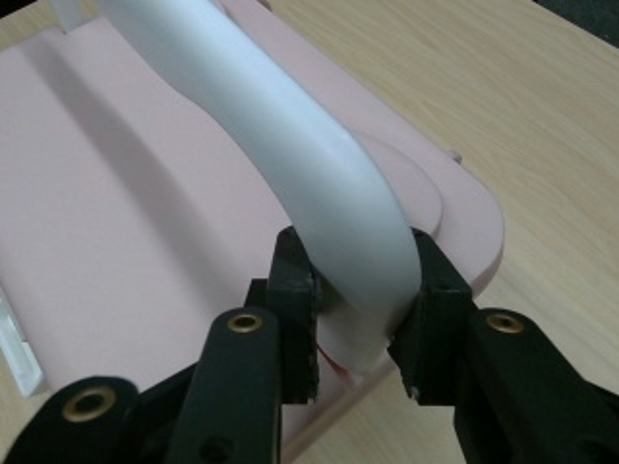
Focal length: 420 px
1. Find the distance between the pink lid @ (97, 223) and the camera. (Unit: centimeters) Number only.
14.5
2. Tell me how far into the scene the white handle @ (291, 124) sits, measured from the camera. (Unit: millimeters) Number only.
74
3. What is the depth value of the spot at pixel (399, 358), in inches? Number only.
3.5
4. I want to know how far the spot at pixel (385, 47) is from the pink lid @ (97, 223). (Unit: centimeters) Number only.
32.5
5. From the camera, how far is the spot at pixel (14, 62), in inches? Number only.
7.2
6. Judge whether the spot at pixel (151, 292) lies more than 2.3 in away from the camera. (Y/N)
Y
